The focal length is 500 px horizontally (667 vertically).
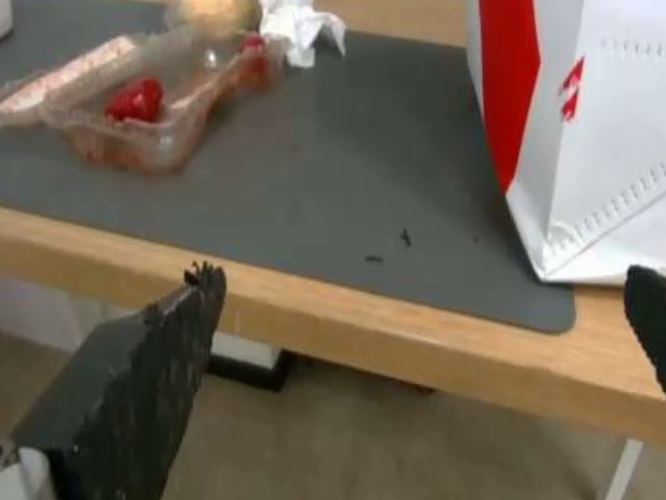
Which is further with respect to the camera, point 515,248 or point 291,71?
point 291,71

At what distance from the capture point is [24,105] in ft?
1.373

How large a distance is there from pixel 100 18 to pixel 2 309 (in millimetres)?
1095

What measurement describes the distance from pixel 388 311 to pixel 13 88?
1.164ft

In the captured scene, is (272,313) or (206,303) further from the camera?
(272,313)

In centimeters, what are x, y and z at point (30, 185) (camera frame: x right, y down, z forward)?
(-20.7, -3.3, 37.1)

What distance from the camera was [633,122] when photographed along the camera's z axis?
0.231 meters

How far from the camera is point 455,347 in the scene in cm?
24.8

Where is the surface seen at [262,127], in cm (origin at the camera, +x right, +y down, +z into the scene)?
(-5.8, -7.7, 43.5)

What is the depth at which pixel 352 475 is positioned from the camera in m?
1.156

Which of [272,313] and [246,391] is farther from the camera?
[246,391]

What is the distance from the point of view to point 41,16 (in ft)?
2.118

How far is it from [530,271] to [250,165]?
213 mm

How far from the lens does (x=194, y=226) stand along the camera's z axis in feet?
1.096

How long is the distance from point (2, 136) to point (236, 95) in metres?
0.180

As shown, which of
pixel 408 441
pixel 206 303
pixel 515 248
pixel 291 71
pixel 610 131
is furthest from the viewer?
pixel 408 441

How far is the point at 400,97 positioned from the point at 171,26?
27.1 cm

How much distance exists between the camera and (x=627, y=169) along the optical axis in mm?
239

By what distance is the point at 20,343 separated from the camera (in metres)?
1.481

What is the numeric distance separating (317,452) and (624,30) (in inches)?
43.03

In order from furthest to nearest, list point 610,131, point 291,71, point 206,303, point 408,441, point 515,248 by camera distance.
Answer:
1. point 408,441
2. point 291,71
3. point 515,248
4. point 610,131
5. point 206,303

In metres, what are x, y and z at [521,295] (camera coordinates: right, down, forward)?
(0.106, 0.019, 0.270)

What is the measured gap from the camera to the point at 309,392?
4.362ft
